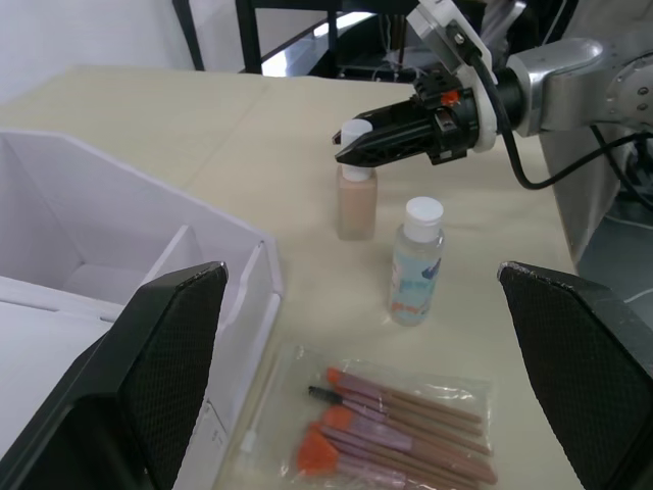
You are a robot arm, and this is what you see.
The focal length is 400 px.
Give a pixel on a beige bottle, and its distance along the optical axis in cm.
(x=356, y=195), 33.4 centimeters
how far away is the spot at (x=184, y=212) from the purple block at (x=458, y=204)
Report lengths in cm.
Purple block not found.
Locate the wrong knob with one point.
No wrong knob in this image.
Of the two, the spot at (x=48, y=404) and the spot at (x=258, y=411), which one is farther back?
spot at (x=258, y=411)
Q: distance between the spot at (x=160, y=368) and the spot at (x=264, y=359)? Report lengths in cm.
23.3
